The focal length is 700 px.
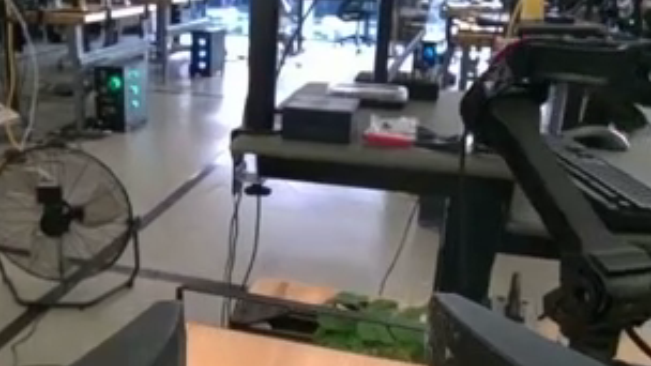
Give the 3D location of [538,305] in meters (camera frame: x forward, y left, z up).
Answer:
(1.054, -0.306, -0.179)

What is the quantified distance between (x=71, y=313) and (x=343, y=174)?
1.778m

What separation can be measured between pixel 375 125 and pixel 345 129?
124 millimetres

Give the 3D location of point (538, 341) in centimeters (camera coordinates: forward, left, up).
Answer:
(9.1, -2.6, -2.0)

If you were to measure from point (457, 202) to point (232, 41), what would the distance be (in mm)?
5125

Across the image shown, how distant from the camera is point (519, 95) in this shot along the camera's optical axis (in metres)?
0.843

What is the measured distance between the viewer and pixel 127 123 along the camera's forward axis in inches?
187.09

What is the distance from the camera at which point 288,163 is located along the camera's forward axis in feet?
3.636

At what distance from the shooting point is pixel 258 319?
0.810 m

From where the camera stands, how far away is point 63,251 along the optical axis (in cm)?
254.8

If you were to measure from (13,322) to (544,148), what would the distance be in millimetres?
2176

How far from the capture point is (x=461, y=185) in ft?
3.463

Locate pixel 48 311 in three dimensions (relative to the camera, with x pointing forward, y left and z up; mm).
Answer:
(2491, 1046, -484)

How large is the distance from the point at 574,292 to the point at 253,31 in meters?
0.644

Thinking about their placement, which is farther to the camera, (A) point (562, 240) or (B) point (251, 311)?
(B) point (251, 311)

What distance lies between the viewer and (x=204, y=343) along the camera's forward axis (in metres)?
0.508

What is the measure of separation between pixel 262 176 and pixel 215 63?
4865 mm

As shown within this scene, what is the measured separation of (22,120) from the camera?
176.31 inches

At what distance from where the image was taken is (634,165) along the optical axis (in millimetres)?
1364
